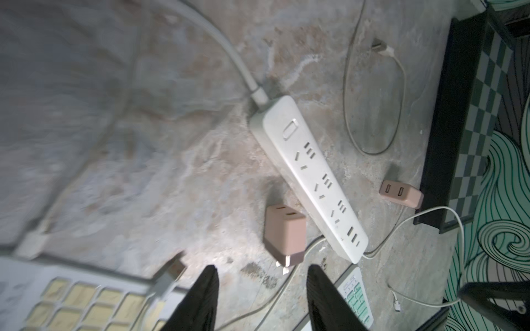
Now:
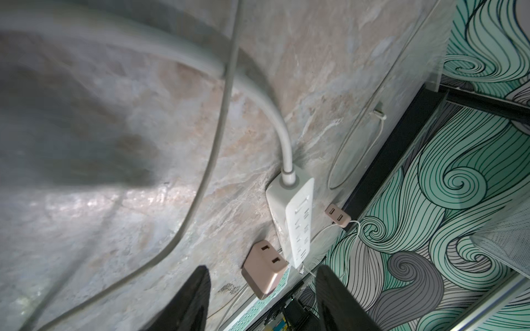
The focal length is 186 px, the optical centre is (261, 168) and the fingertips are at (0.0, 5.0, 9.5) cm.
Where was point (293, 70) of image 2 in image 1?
[225, 3]
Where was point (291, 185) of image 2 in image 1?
[265, 105]
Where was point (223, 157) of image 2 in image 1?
[182, 78]
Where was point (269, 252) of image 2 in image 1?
[284, 210]
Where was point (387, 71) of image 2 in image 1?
[360, 4]
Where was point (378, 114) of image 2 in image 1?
[379, 48]
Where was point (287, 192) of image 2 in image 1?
[263, 113]
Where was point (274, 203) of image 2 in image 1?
[260, 138]
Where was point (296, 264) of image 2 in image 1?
[346, 249]
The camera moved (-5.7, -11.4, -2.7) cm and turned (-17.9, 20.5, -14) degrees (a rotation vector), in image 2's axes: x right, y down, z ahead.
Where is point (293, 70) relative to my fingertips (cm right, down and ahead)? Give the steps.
Match in image 1: (225, 3)
Lens distortion: small
Corrected for the turn = (225, 3) rotated by (17.9, -20.5, 14) degrees = (190, -208)
Disparity in y = -208 - 70 = -278 px
Pixels from centre = -208 - 168 = -376 px
Depth = (focal length * move down - pixels from centre * move ahead) / disparity = (186 * (-11.4) - (-376) * (-2.7)) / (-278) = (-2120.4 - 1015.2) / (-278) = -3135.6 / (-278) = 11.3 cm
Right of the camera: about 2.0 cm
Down from the camera: about -5.6 cm
From the fingertips = (right, down, depth) - fingertips = (2.0, -5.6, 11.3) - (0.0, 5.0, 9.5) = (2.0, -10.6, 1.8) cm
Would closing now pinch that exact spot? no
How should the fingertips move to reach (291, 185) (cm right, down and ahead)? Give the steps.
Match in image 1: (265, 105)
Lens distortion: small
Corrected for the turn = (265, 105) rotated by (17.9, -20.5, 14) degrees = (218, 19)
Disparity in y = 19 - 185 = -166 px
Pixels from centre = 19 - 168 = -149 px
Depth = (focal length * move down - pixels from centre * move ahead) / disparity = (186 * (-11.4) - (-149) * (-2.7)) / (-166) = (-2120.4 - 402.3) / (-166) = -2522.7 / (-166) = 15.2 cm
Right of the camera = (x - centre x) * depth / focal length = (291 - 261) * 15.2 / 186 = 2.5 cm
Down from the camera = (y - centre y) * depth / focal length = (185 - 168) * 15.2 / 186 = 1.4 cm
From the fingertips = (right, down, depth) - fingertips = (2.5, 1.4, 15.2) - (0.0, 5.0, 9.5) = (2.5, -3.6, 5.7) cm
Would closing now pinch that exact spot? no
